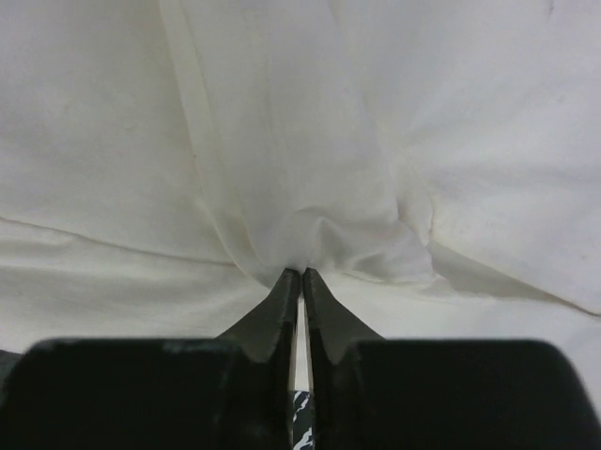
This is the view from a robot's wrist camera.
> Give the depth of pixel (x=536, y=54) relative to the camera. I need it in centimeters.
15.5 cm
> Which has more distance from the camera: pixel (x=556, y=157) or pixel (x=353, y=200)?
Pixel (x=556, y=157)
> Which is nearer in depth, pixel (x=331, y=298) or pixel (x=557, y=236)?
Pixel (x=331, y=298)
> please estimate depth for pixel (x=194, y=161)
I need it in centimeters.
11.9 cm
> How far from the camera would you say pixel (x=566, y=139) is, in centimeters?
18.4 cm
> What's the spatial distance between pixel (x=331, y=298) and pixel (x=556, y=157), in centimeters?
15.7 cm
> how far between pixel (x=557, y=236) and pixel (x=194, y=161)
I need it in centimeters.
21.6 cm
